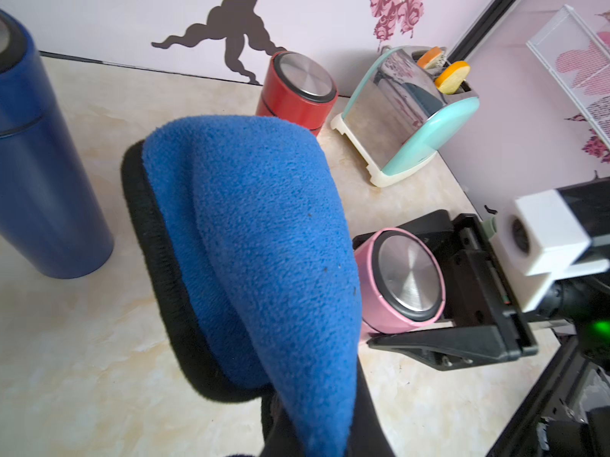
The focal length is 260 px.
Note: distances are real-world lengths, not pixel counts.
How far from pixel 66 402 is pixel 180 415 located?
0.306 feet

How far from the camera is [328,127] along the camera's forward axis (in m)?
0.56

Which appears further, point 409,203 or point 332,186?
point 409,203

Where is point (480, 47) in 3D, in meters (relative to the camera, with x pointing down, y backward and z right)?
(-0.459, -0.645, 0.477)

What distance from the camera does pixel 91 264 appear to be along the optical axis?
0.28m

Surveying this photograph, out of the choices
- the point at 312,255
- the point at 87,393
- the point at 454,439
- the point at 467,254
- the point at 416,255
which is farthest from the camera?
the point at 454,439

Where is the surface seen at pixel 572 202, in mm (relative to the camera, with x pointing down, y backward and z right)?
(-12, -112, 127)

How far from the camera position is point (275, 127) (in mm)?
89

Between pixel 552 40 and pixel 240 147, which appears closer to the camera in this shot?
pixel 240 147

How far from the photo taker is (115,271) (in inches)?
11.71

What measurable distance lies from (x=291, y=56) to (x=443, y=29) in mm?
652

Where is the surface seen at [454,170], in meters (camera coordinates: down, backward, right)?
(-0.164, -0.732, 0.449)

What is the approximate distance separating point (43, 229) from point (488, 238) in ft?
1.11

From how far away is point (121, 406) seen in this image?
0.25 meters

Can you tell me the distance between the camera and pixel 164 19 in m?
0.41

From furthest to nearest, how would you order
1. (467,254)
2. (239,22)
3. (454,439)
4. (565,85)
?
1. (565,85)
2. (239,22)
3. (454,439)
4. (467,254)

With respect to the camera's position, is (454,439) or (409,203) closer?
(454,439)

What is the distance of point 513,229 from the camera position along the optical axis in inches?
5.18

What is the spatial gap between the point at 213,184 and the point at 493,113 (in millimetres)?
815

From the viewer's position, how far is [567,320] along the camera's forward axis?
0.20 metres

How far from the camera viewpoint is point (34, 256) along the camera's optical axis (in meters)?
0.24

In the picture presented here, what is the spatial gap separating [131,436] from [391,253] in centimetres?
27.8

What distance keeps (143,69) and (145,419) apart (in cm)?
49.2
